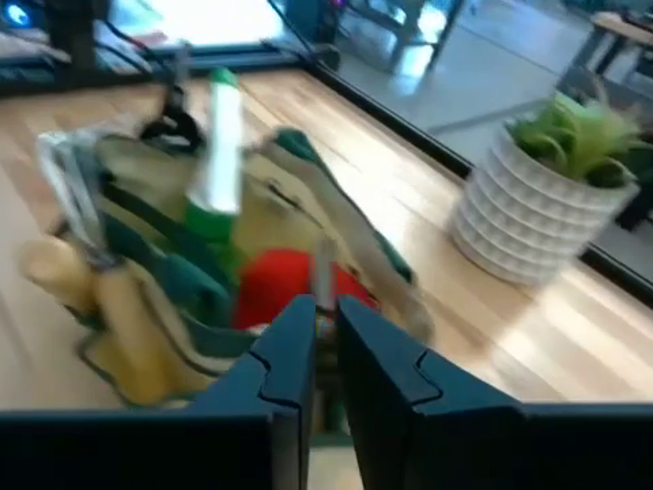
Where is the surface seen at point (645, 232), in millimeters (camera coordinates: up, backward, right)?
(75, -2669, 1825)

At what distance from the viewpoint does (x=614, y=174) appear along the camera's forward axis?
402 millimetres

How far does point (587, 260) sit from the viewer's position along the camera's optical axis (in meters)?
0.541

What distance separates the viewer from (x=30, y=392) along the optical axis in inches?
10.05

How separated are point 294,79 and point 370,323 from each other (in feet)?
2.264

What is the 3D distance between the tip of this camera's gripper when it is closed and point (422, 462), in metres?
0.053

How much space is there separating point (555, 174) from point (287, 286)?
0.294m

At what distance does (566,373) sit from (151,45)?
65.7 centimetres

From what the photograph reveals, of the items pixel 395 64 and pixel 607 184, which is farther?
pixel 395 64

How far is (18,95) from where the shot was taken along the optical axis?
46.7 centimetres

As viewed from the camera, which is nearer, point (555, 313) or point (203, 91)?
point (555, 313)

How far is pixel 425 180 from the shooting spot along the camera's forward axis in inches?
23.04

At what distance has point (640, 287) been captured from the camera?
51.3cm

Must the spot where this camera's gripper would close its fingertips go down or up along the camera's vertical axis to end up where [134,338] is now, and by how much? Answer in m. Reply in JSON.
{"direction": "down", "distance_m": 0.022}

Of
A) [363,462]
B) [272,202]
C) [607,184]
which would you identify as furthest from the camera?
[607,184]

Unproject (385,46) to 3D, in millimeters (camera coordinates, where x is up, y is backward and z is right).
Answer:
(1559, -3500, 459)

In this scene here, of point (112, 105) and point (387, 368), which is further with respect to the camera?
point (112, 105)

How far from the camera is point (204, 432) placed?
34 mm

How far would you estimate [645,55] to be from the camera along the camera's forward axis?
9.742 feet

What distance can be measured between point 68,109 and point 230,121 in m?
0.361

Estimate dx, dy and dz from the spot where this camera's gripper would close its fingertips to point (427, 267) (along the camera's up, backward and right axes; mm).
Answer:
(-5, -344, 99)

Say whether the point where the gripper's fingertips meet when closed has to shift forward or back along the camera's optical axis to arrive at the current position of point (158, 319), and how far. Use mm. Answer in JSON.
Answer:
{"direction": "forward", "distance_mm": 69}

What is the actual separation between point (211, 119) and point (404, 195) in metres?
0.348

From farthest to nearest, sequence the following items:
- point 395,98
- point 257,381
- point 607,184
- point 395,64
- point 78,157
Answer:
point 395,64 > point 395,98 > point 607,184 > point 78,157 > point 257,381

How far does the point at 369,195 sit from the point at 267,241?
0.288 metres

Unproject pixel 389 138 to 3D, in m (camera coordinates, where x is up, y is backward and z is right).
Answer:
(0.154, -0.645, 0.090)

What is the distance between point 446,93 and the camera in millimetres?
3308
